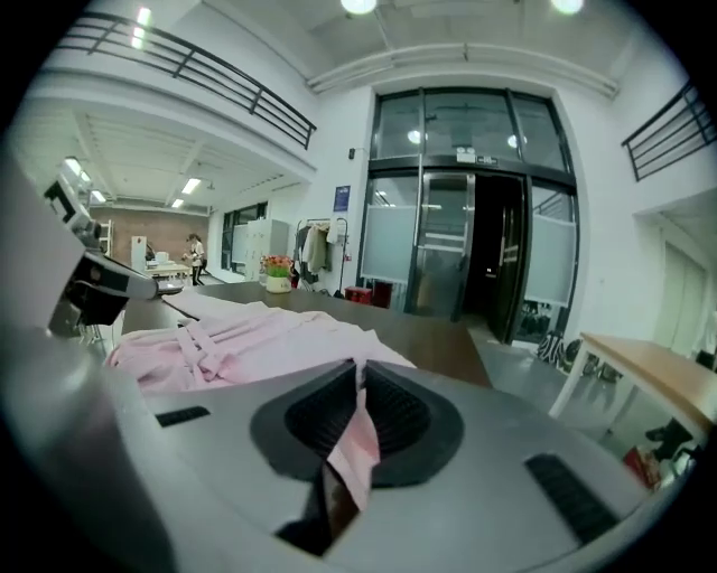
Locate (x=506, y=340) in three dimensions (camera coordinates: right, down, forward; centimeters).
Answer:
(214.6, 89.6, 194.8)

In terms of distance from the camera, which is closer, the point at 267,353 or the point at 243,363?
the point at 243,363

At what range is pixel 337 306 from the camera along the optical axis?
28.05 inches

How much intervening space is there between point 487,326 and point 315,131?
5.15 metres

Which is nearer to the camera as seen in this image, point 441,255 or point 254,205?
point 441,255

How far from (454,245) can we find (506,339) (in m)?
1.62

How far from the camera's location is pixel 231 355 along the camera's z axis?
9.37 inches

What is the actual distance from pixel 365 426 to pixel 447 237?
2.62 metres

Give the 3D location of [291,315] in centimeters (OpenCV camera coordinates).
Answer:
(-21.4, 10.9, 49.9)

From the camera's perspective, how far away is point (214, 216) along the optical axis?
5.27 m

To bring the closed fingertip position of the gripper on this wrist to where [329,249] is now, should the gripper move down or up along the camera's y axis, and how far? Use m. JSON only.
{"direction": "up", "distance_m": 0.579}

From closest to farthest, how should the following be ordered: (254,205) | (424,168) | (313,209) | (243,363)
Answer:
(243,363) < (424,168) < (313,209) < (254,205)

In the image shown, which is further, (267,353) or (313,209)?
(313,209)

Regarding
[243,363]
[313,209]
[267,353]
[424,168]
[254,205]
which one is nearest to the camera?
[243,363]

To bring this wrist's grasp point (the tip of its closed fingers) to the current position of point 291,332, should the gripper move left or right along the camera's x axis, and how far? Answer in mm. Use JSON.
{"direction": "left", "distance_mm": 168}

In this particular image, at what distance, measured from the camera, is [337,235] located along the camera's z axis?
2.61 m

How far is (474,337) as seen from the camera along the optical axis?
2.23 meters

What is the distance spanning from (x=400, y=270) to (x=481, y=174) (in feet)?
6.48

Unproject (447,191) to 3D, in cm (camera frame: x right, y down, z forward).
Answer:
(131.8, -134.1, 223.8)

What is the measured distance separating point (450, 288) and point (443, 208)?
1.21m

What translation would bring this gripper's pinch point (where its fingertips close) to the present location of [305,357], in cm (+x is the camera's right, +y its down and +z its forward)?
(-10.2, 9.9, 19.9)

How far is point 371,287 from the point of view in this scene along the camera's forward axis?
3068 millimetres

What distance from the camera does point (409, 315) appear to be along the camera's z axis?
26.93 inches

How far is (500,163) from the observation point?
69.10 inches

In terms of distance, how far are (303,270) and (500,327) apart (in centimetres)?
331.1

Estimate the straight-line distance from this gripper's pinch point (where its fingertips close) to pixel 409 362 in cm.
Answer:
29.5

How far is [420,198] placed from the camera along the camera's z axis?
2.37 m
